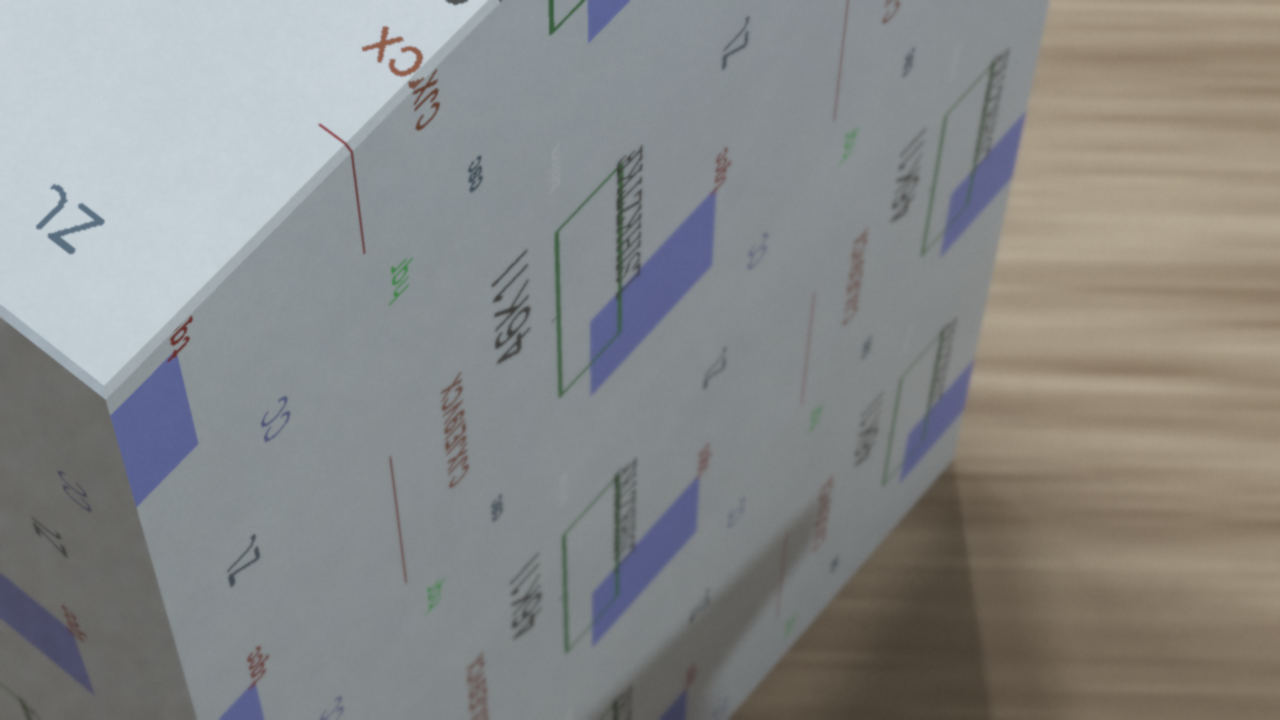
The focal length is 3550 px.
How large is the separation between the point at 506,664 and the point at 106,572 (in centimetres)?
12.8

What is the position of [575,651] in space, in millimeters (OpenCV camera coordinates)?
(-10, 45, 545)

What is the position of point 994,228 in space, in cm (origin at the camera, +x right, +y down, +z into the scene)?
(6.0, -2.2, 60.2)

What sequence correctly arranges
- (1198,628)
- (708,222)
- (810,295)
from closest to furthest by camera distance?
1. (708,222)
2. (810,295)
3. (1198,628)

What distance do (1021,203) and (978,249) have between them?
11.6cm

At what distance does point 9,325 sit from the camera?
1.143ft

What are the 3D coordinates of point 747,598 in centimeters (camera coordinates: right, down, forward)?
(1.9, 4.1, 61.8)

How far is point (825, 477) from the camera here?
61.1 cm

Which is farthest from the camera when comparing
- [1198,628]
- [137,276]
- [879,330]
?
[1198,628]

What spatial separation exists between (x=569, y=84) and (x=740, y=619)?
24.2 cm

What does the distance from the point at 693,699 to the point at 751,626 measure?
0.055 feet

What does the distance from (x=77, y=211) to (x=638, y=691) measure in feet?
0.845

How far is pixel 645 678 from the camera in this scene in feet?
1.945

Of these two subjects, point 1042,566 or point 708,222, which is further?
point 1042,566

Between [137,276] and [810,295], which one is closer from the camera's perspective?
[137,276]

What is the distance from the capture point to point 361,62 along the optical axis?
14.20 inches

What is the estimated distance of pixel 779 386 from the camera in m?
0.549

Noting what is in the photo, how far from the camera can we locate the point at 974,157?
22.13 inches

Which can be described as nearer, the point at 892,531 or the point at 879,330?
the point at 879,330

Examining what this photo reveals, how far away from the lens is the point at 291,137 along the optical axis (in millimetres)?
357

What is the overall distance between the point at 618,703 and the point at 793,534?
0.050m

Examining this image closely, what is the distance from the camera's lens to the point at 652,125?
42.7 centimetres

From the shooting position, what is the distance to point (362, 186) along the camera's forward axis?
365 millimetres
